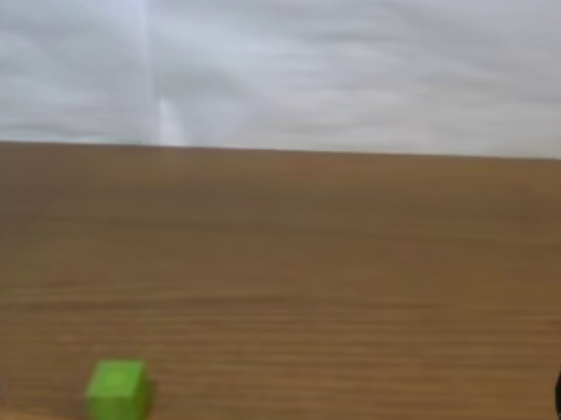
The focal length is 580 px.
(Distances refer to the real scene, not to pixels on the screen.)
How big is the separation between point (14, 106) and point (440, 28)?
49.7 centimetres

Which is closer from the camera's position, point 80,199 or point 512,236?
point 512,236

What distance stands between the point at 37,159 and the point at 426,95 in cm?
44.2

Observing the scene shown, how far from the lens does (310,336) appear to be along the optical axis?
0.393 meters

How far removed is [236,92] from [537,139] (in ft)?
1.095

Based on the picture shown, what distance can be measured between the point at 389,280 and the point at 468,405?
0.413ft

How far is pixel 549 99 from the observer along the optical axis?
603 millimetres

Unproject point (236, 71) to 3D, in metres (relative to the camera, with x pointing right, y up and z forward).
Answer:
(-0.049, 0.153, 0.629)

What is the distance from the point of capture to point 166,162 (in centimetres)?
64.0

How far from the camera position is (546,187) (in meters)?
0.573

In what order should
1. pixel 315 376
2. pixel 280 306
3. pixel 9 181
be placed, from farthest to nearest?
pixel 9 181 → pixel 280 306 → pixel 315 376

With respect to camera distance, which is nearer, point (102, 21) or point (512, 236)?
point (512, 236)

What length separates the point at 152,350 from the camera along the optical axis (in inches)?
15.11

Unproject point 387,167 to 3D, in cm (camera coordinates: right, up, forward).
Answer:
(11.5, 4.6, 62.1)

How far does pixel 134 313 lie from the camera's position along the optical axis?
0.417m

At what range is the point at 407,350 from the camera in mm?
377

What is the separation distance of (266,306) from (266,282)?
0.029 metres

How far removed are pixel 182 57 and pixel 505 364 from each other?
1.476 feet

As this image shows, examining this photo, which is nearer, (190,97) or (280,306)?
(280,306)

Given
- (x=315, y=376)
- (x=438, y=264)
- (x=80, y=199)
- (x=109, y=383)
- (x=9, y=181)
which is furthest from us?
(x=9, y=181)

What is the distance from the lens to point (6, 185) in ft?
1.966

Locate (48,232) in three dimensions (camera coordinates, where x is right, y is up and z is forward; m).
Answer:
(-0.210, -0.020, 0.517)

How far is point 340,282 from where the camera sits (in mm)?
444
